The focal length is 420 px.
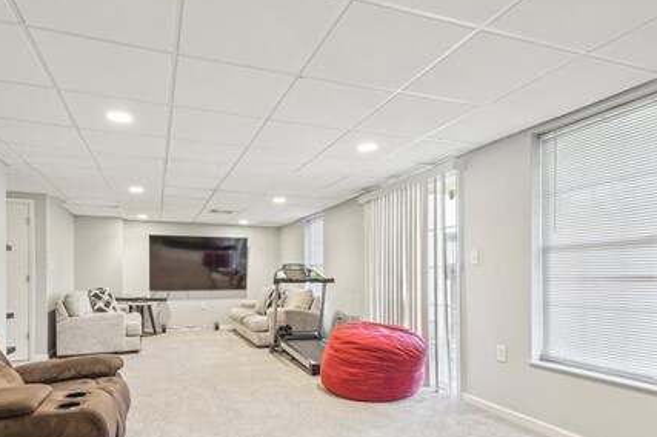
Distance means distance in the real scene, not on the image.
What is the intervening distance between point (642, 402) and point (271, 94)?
2.80 meters

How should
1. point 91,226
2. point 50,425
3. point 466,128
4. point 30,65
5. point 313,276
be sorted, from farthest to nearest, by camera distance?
point 91,226 > point 313,276 > point 466,128 > point 30,65 > point 50,425

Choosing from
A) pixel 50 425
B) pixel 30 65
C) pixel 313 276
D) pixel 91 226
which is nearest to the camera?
pixel 50 425

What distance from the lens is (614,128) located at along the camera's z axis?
117 inches

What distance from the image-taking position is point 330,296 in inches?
263

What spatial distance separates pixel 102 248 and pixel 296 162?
5146 millimetres

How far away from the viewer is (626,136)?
290 cm

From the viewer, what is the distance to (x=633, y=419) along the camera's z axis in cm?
256

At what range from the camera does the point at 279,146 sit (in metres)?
3.62

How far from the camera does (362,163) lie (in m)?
4.25

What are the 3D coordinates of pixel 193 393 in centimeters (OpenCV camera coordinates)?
(-131, 168, 379)

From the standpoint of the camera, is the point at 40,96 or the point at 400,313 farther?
the point at 400,313

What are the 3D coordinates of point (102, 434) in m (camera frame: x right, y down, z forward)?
(-0.97, 0.93, 1.63)

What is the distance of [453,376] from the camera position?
4298 mm

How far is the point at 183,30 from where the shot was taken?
190 cm

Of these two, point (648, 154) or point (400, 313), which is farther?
point (400, 313)

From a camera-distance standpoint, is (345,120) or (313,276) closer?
(345,120)

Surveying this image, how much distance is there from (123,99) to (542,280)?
3.20 meters

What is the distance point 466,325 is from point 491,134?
1655 mm

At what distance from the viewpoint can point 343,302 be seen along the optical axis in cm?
625

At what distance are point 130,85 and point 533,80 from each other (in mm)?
2277

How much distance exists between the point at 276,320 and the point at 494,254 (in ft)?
11.5

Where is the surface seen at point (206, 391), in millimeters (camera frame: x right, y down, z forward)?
(-1194, 1694, 3864)
